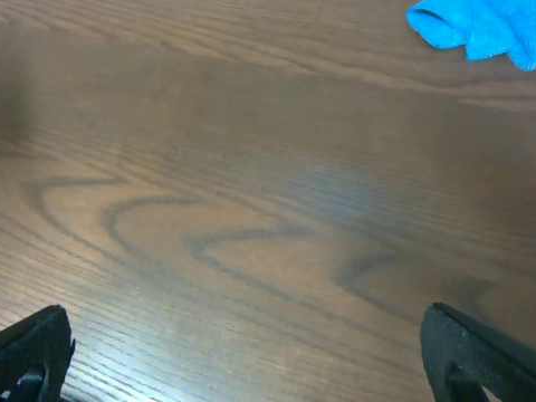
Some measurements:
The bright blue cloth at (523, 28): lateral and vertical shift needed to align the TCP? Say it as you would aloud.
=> Eleven inches right, three inches up
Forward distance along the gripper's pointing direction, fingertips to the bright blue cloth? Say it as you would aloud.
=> Thirteen inches
